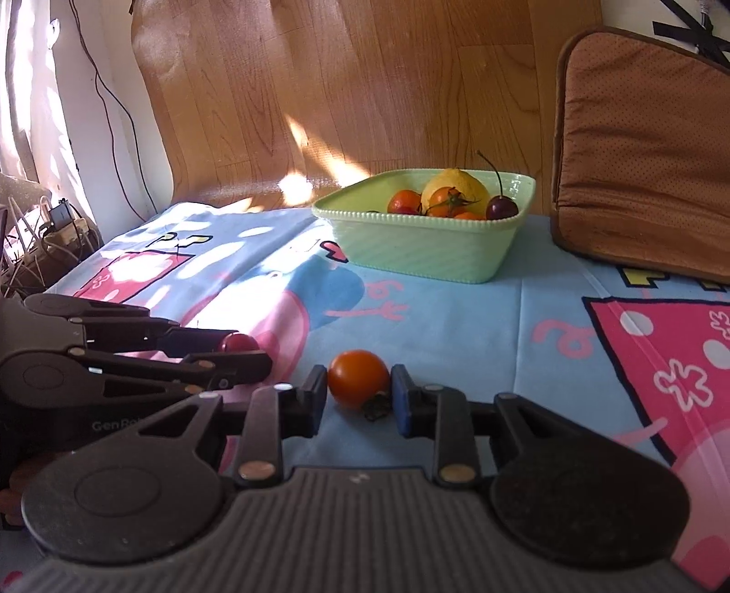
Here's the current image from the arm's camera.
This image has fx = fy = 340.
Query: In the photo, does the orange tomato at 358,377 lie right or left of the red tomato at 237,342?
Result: right
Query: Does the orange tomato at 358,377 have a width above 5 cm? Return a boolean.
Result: False
